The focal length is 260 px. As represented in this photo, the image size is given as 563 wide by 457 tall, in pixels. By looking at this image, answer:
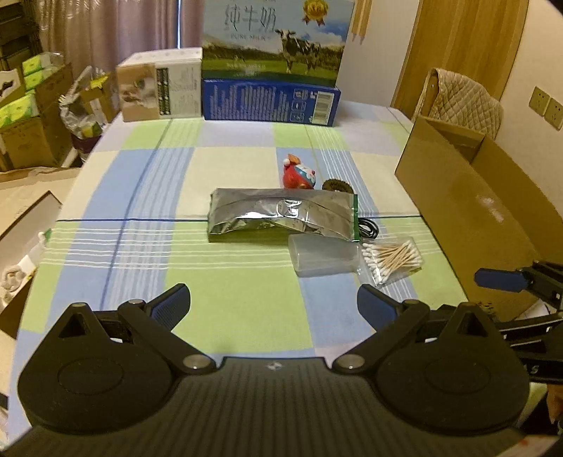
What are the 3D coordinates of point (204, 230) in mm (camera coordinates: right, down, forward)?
(-86, 8, 315)

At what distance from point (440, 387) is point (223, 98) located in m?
0.530

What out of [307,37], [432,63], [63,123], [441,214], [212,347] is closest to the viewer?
[212,347]

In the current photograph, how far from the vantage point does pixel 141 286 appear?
0.253 m

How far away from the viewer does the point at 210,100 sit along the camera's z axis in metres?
0.468

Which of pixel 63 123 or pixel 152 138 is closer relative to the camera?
pixel 152 138

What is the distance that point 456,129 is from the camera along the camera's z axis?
0.373 metres

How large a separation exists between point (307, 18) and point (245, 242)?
40.2 centimetres

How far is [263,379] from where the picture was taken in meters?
0.054

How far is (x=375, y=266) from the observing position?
0.954 ft

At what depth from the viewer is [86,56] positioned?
3.301 feet

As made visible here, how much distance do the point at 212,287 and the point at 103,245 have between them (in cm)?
15.3

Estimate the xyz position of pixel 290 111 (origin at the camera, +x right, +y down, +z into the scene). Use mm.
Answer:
(33, -229, 503)

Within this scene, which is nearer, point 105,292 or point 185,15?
point 105,292

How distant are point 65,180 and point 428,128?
1032mm

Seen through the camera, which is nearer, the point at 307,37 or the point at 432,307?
the point at 432,307

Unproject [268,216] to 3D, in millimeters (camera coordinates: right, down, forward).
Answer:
(-6, -8, 277)

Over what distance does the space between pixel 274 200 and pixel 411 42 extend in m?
0.682

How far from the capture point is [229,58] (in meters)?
0.411

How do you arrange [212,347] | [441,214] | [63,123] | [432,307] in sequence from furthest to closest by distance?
[63,123]
[441,214]
[432,307]
[212,347]

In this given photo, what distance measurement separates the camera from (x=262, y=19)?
35.9cm

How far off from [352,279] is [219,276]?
0.149 metres

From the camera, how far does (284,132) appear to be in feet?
1.624
